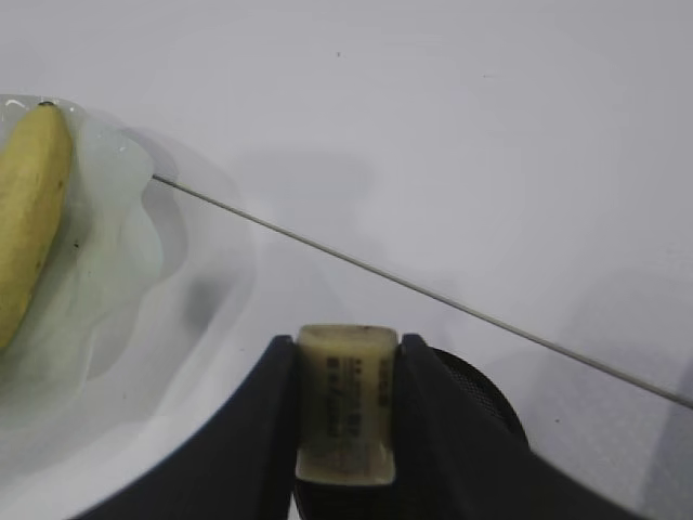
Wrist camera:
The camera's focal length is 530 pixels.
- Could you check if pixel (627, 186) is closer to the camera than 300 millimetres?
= no
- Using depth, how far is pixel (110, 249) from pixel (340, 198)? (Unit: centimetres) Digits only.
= 14.8
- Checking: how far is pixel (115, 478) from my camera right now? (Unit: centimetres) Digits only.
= 27.2
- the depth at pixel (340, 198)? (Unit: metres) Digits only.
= 0.363
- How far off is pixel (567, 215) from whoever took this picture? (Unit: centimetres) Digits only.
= 35.9
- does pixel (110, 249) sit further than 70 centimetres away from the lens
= no
